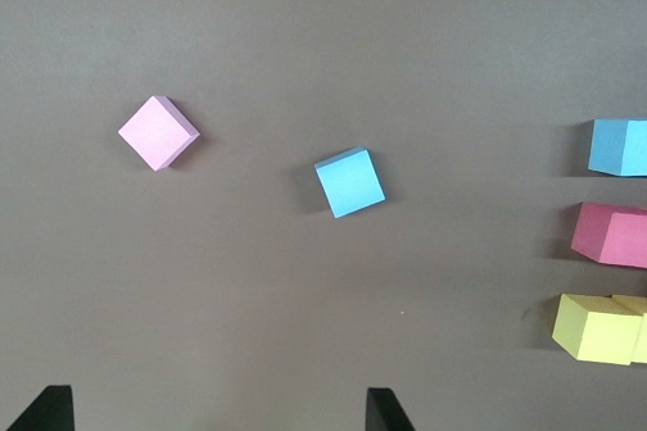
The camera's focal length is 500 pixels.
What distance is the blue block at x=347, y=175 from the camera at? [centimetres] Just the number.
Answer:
55.6
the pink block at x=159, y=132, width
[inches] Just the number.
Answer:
2.6
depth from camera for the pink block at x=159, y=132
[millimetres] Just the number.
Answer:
564
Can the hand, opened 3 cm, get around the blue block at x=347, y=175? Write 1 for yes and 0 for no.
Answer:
0
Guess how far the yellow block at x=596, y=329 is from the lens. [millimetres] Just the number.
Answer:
574
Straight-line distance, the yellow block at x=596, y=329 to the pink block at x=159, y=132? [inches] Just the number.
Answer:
21.8
